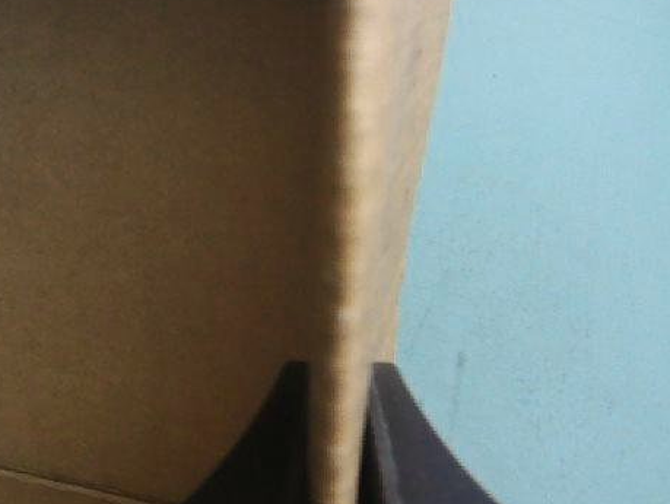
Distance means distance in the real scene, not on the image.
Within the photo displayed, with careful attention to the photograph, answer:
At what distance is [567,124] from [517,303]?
152mm

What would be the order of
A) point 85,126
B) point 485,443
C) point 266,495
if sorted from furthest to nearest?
point 485,443 → point 85,126 → point 266,495

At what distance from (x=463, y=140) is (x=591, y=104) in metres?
0.12

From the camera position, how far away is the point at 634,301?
50.0 cm

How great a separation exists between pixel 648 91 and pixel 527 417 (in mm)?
286

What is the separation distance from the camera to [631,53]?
0.58m

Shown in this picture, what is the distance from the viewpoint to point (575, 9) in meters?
0.58

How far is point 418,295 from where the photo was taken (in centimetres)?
47.0

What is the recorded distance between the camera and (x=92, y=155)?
0.17m

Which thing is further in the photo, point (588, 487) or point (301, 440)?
point (588, 487)

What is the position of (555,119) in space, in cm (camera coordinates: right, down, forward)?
(16.5, -10.0, 54.1)

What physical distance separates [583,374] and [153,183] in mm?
375

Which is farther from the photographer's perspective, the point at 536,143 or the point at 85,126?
the point at 536,143

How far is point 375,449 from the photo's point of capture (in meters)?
0.09

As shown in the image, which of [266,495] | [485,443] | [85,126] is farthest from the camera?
[485,443]

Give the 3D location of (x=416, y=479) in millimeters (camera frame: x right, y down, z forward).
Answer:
(9, 26, 84)

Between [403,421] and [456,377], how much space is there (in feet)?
1.21

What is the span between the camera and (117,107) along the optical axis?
0.17 metres

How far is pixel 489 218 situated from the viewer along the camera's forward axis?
0.50 metres

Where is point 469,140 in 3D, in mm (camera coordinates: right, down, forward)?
(97, -80, 519)

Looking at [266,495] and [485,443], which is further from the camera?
[485,443]

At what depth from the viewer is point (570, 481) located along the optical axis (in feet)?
1.46
